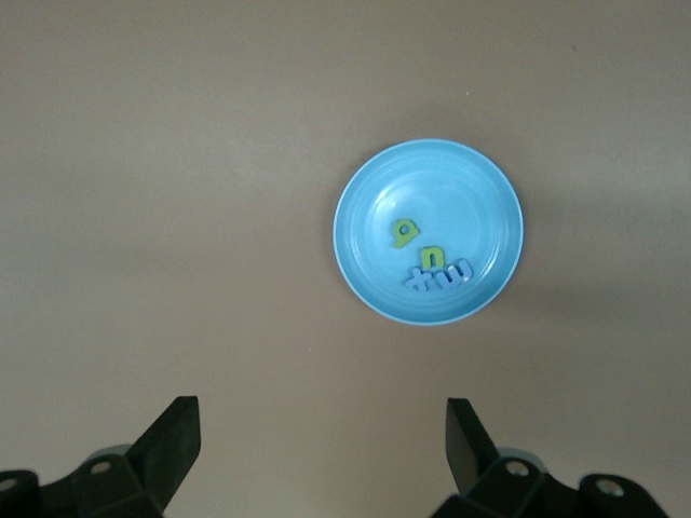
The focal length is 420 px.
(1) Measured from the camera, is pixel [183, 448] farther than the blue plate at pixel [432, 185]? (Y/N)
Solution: N
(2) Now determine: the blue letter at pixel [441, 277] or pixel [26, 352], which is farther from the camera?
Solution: pixel [26, 352]
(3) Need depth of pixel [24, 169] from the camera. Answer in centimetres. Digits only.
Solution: 51.5
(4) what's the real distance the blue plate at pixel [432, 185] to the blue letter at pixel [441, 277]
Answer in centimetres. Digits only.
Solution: 10.2
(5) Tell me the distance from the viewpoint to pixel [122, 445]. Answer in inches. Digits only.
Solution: 22.8
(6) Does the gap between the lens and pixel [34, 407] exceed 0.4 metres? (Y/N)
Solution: Y
